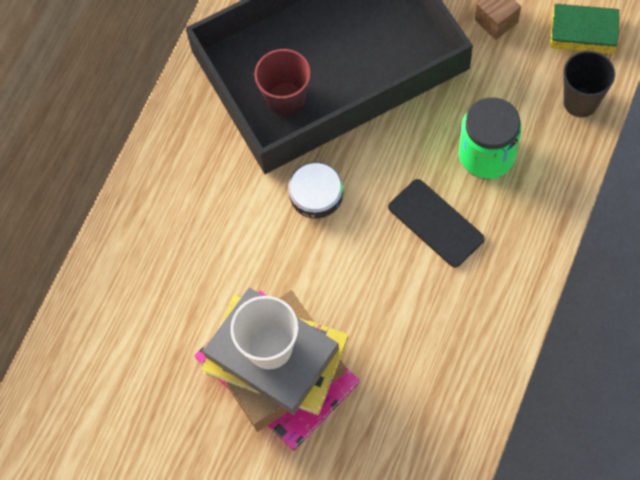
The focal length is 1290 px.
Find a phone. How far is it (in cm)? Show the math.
Pixel: (436, 223)
Opposite edges: (401, 191), (471, 254)
Size in the image = √((471 - 401)² + (254 - 191)²) = 94 px
Physical size ≈ 14.9 cm
Depth = focal length × physical size / size in the image = 1290 × 14.9 / 94 = 204.5 cm
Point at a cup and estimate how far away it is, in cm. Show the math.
Pixel: (587, 80)
Opposite edges: (589, 51), (589, 115)
Size in the image = 115 - 51 = 64 px
Physical size ≈ 10.2 cm
Depth = focal length × physical size / size in the image = 1290 × 10.2 / 64 = 205.6 cm
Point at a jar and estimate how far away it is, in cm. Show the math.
Pixel: (490, 138)
Opposite edges: (461, 132), (518, 144)
Size in the image = √((518 - 461)² + (144 - 132)²) = 58 px
Physical size ≈ 8.7 cm
Depth = focal length × physical size / size in the image = 1290 × 8.7 / 58 = 193.5 cm
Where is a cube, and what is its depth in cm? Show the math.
Pixel: (497, 16)
Opposite edges: (475, 20), (518, 20)
Size in the image = 518 - 475 = 43 px
Physical size ≈ 7.0 cm
Depth = focal length × physical size / size in the image = 1290 × 7.0 / 43 = 210.0 cm
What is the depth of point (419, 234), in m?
1.985
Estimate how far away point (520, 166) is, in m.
2.029
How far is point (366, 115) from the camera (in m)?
2.048
